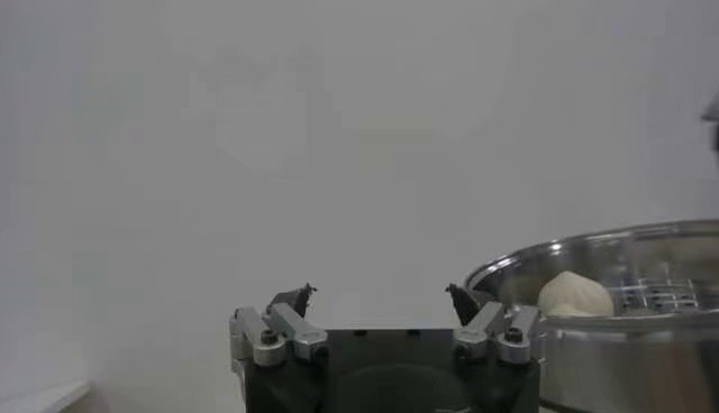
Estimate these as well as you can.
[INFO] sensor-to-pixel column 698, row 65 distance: 0.657 m
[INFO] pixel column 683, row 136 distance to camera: 0.659 m
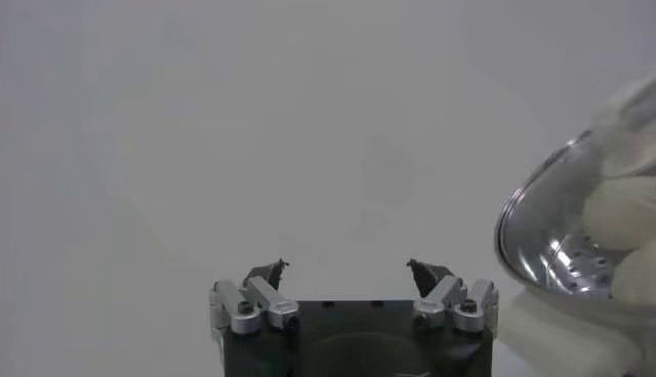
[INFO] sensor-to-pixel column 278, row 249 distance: 0.532 m
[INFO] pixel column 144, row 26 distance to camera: 0.493 m
